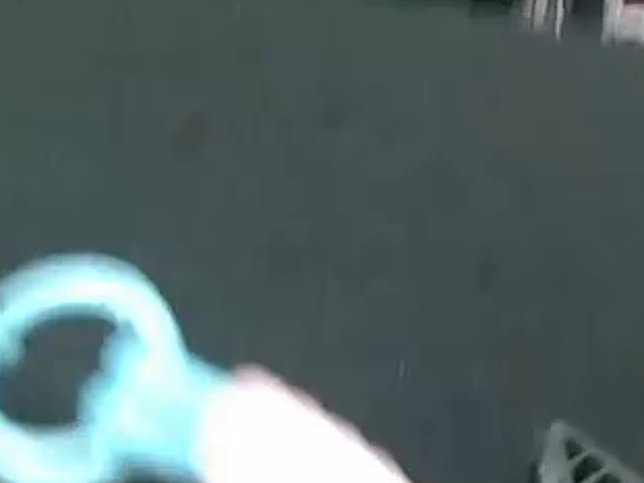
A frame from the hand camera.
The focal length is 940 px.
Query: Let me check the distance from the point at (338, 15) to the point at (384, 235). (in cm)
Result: Roughly 12.8 cm in a straight line.
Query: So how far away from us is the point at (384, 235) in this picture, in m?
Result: Its depth is about 0.327 m.
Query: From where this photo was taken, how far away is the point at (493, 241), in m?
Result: I'd estimate 0.326 m.
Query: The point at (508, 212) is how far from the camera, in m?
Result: Its depth is about 0.335 m.
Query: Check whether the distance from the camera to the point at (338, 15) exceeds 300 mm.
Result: Yep
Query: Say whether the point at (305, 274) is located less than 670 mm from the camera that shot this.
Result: Yep
